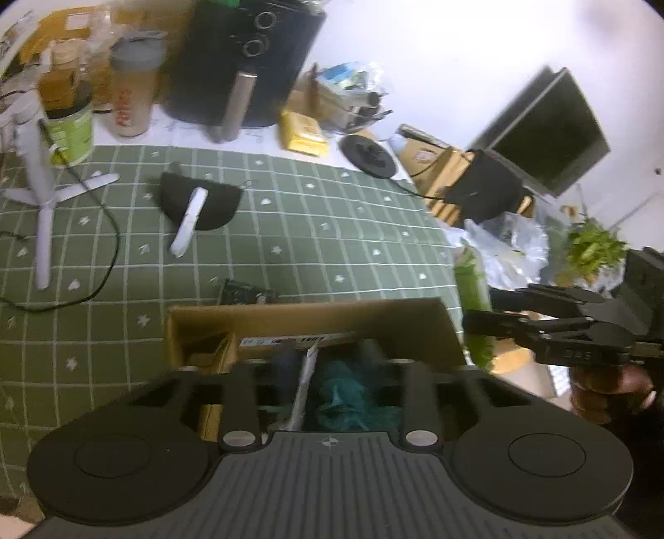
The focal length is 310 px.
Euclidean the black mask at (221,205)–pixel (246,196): 86 mm
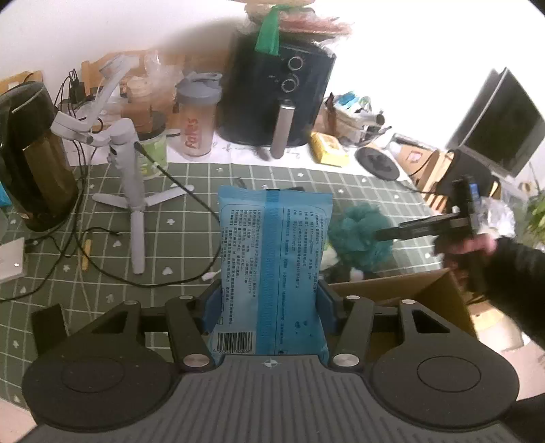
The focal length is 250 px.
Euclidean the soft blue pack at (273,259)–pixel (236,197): 41 mm
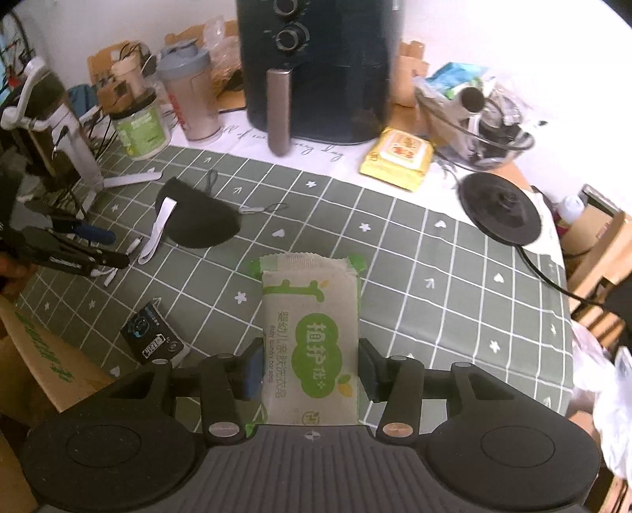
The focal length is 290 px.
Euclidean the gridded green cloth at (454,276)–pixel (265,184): 291 mm
